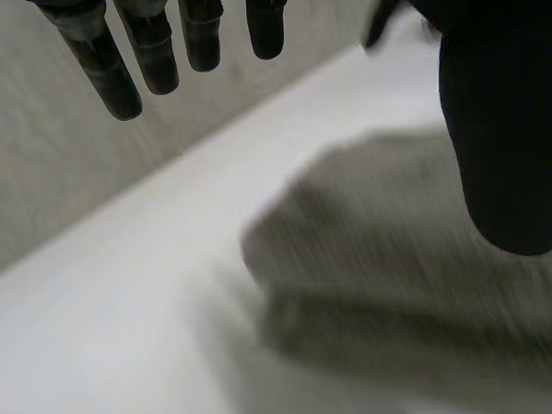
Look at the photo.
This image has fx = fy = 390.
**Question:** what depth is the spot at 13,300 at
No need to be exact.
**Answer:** 470 mm

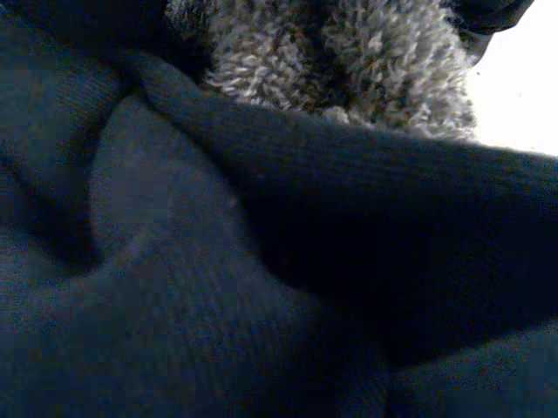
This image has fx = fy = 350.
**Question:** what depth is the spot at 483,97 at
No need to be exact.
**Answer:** 463 mm

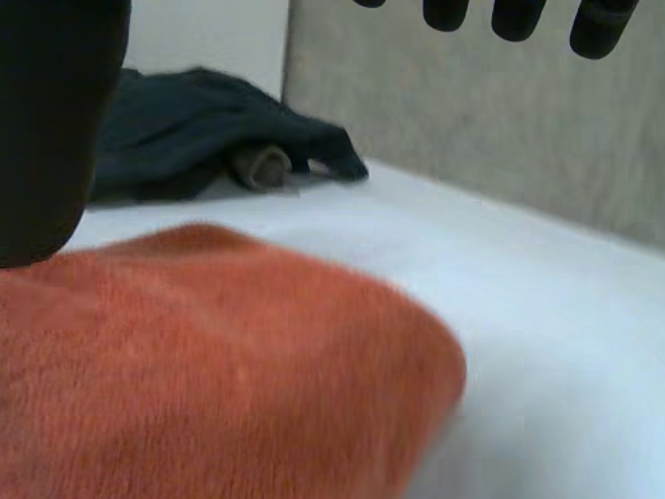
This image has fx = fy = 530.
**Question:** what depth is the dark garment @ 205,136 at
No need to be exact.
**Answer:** 493 mm

